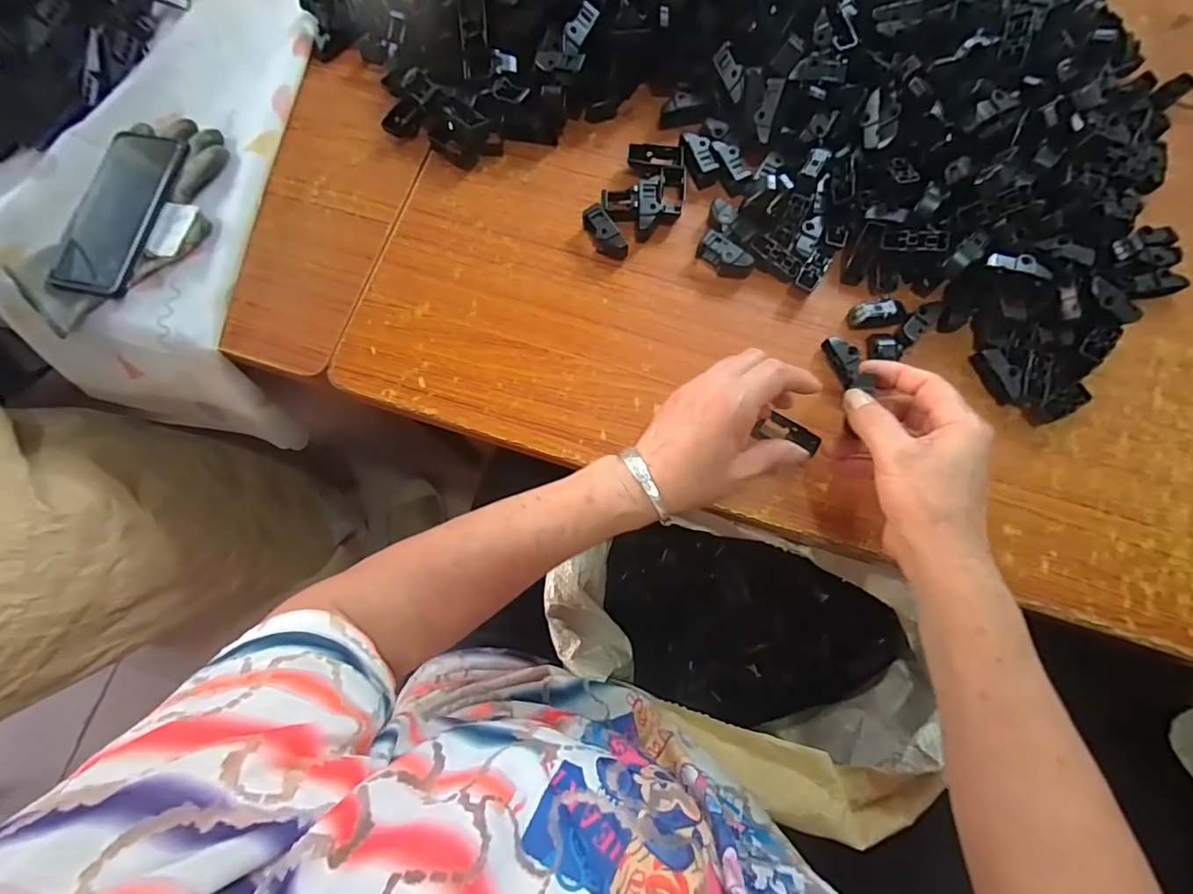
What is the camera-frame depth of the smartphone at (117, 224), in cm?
47.4
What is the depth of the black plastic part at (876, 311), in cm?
44.3
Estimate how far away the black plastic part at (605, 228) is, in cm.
46.3
